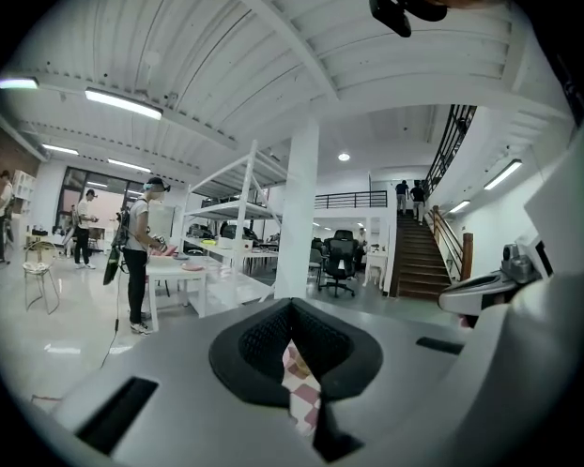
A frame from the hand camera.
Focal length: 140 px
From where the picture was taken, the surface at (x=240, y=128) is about 191.9 centimeters away.
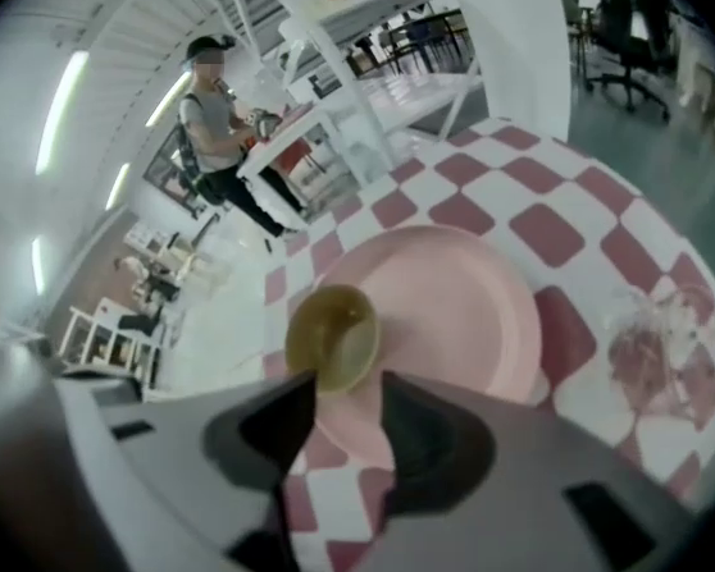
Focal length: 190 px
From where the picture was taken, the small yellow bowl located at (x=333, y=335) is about 23.7 centimeters away.
